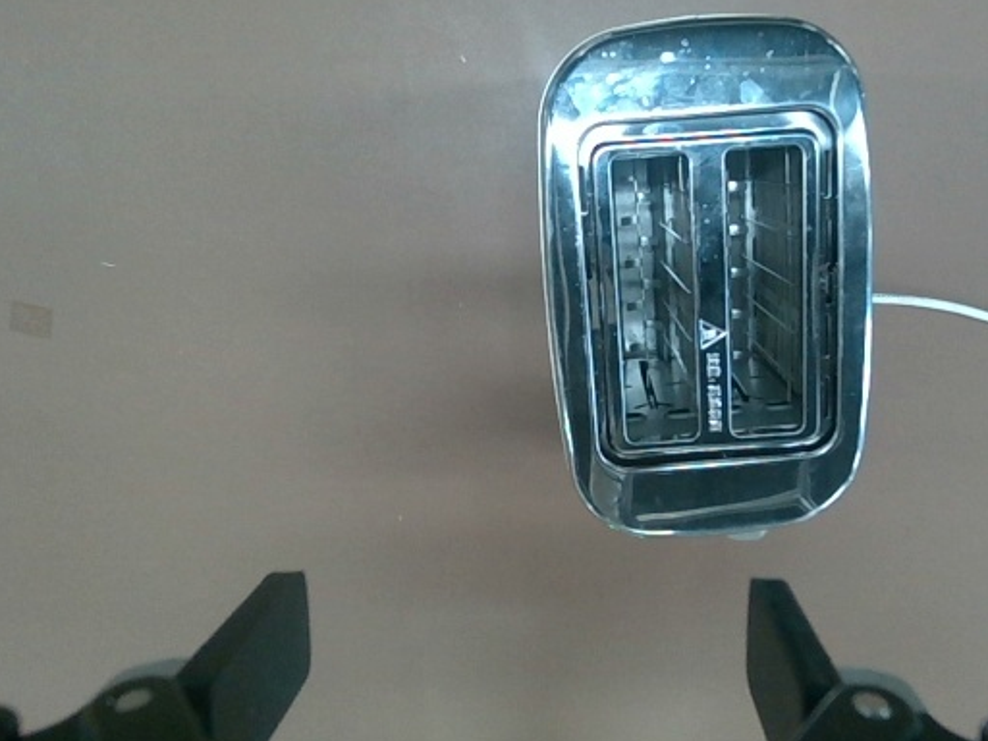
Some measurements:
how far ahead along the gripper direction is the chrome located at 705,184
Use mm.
194 mm

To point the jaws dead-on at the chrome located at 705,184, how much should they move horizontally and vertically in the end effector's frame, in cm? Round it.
right: 7 cm / up: 10 cm

